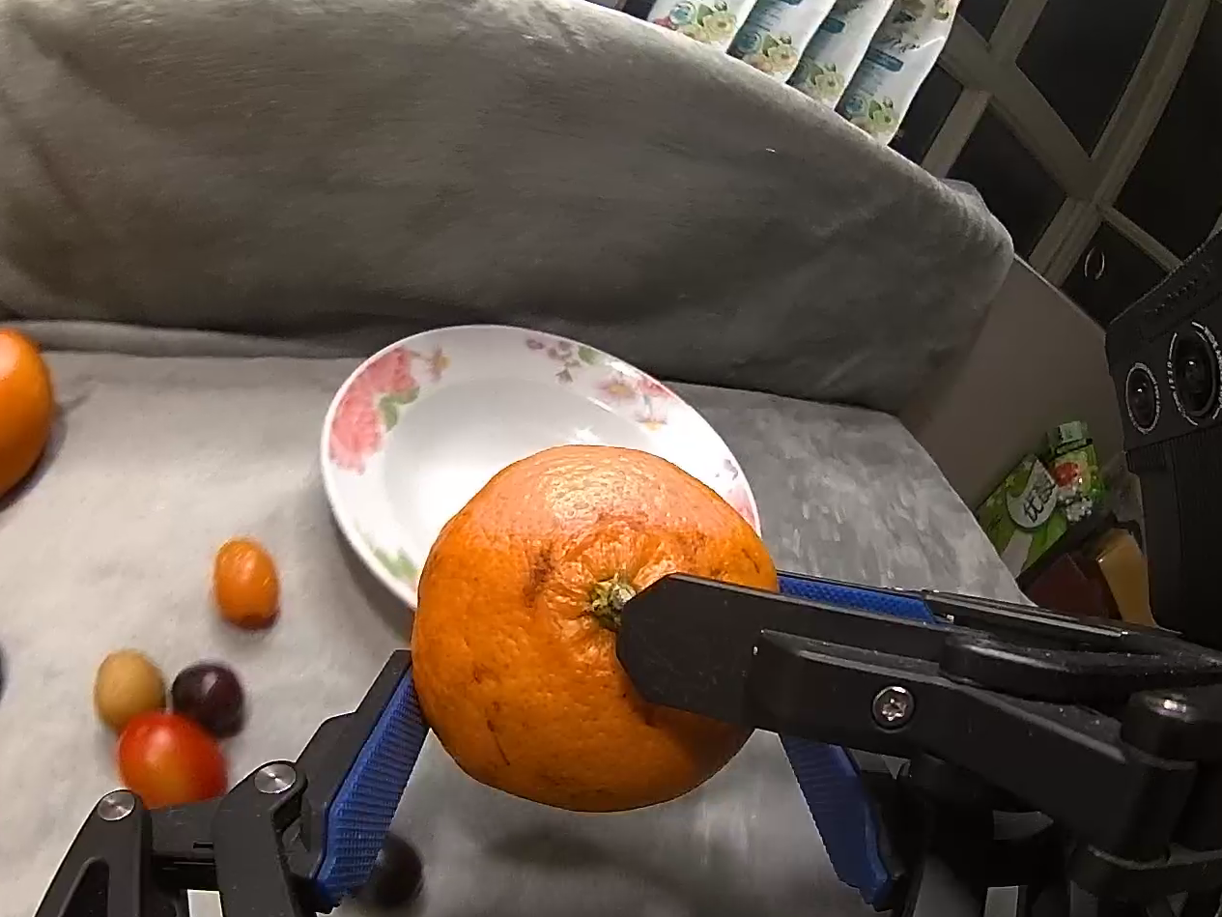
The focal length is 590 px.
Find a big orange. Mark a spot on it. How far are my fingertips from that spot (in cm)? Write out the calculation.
Where the fingertips would meet: at (601, 655), depth ≈ 13.1 cm
Big orange: at (586, 633), depth ≈ 8.8 cm
Ahead = object depth - fingertip depth = 8.8 - 13.1 = -4.3 cm
Right of the fingertips ≈ -0.2 cm
Down from the fingertips ≈ -1.5 cm
Straight-line distance = √(ahead² + right² + down²) = √((-4.3)² + (-0.2)² + (-1.5)²) = 4.6 cm
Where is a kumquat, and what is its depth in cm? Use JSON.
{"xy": [245, 580], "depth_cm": 16.1}
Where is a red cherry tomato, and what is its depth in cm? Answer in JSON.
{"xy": [171, 759], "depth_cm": 11.0}
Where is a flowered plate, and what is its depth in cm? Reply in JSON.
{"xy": [441, 440], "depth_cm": 24.7}
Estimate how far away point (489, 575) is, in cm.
9.2
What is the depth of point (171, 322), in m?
0.232
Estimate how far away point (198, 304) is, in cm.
22.8
